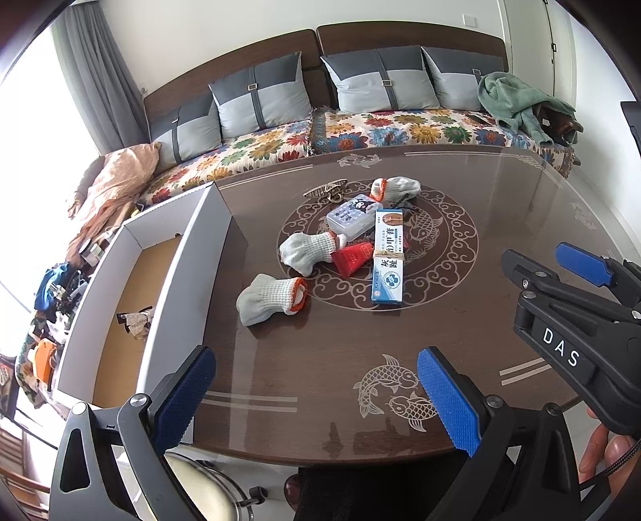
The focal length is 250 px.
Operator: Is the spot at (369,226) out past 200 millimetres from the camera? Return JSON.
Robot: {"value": true}
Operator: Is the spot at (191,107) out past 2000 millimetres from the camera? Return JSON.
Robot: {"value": false}
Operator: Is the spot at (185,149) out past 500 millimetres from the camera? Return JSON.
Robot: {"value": true}
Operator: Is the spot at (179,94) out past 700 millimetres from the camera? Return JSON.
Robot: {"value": true}
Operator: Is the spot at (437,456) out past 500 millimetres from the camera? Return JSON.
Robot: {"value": false}
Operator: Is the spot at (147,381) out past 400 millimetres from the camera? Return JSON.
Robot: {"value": false}
